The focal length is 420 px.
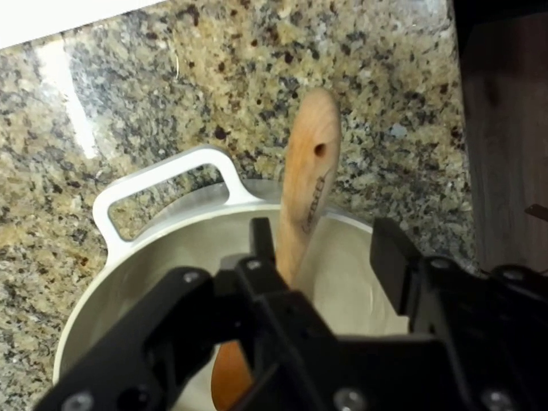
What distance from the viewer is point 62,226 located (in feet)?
1.043

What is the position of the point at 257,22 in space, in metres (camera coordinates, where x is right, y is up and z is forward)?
(-0.012, 0.128, 0.292)

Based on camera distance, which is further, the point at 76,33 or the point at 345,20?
the point at 345,20

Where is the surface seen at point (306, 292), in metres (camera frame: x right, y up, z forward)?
(0.027, -0.074, 0.357)

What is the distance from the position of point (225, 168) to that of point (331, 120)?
0.229 feet

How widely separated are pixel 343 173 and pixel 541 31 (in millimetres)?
1198

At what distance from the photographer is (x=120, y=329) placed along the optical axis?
95 millimetres

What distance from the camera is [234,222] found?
328 mm

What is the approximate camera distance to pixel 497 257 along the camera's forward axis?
142.6 centimetres

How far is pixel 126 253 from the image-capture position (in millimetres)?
217

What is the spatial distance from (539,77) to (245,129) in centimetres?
125.2

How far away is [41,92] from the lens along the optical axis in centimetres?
28.5

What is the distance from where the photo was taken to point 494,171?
1.319 meters

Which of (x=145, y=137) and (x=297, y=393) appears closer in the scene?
(x=297, y=393)

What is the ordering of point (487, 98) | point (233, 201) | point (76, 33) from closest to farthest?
point (233, 201) → point (76, 33) → point (487, 98)

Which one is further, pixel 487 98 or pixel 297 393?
pixel 487 98

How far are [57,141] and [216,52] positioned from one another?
5.20 inches

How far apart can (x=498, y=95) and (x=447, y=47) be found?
1.082 metres

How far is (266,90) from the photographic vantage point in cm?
30.7

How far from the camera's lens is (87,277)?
335 mm

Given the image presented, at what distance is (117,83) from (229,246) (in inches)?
5.85

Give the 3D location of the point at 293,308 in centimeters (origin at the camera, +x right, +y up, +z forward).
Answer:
(0.4, -2.4, 9.7)

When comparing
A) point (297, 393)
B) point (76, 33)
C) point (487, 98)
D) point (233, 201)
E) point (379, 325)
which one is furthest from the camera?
point (487, 98)
